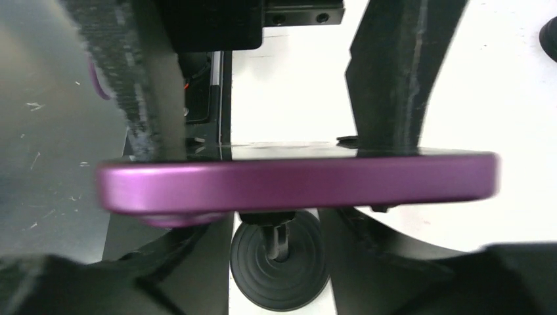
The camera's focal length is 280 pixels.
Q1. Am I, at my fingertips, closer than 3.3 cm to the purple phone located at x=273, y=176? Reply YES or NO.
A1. NO

